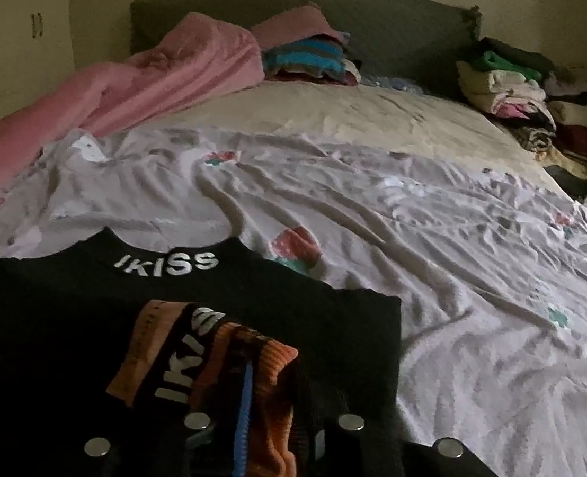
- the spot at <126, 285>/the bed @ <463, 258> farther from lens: bed @ <463, 258>
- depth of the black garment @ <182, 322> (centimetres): 15.0
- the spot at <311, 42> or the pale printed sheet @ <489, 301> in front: pale printed sheet @ <489, 301>
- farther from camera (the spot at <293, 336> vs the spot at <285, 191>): spot at <285, 191>
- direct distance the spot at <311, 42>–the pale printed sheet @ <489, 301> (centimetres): 145.7
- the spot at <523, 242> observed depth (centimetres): 34.7
